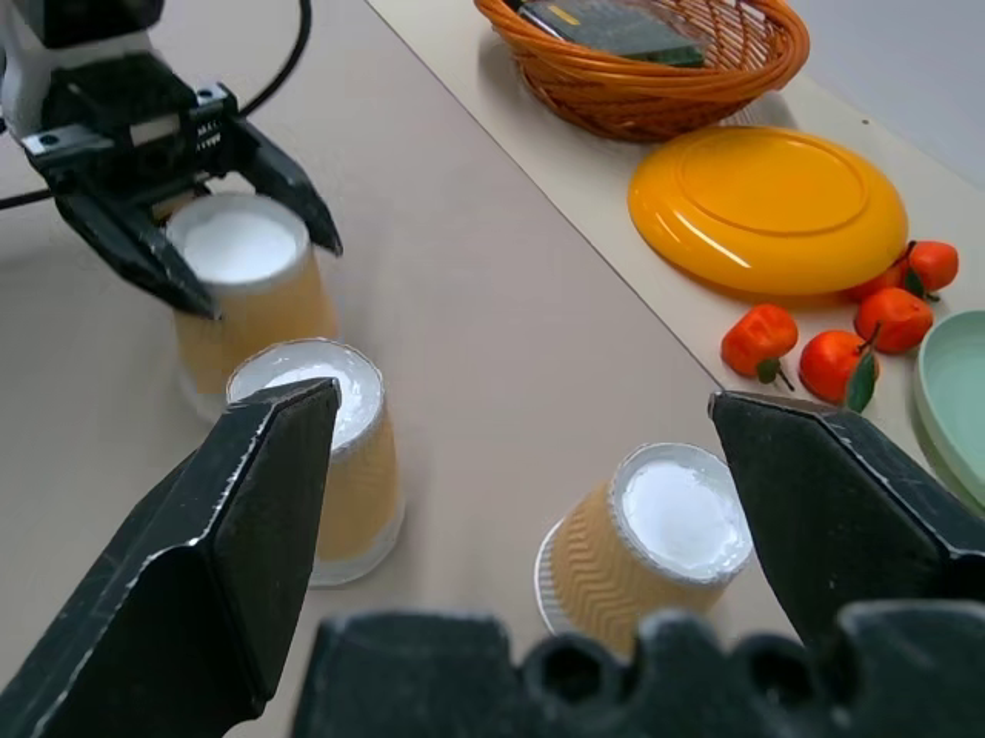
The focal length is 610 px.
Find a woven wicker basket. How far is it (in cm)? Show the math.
Pixel: (621, 99)
Edge pixels: (520, 70), (796, 70)
Size in the image = 796 - 520 = 276 px
Real size: about 22.3 cm
Distance = focal length * real size / size in the image = 610 * 22.3 / 276 = 49.3 cm
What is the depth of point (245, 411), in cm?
7.6
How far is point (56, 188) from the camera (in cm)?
22.2
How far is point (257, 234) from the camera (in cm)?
25.1
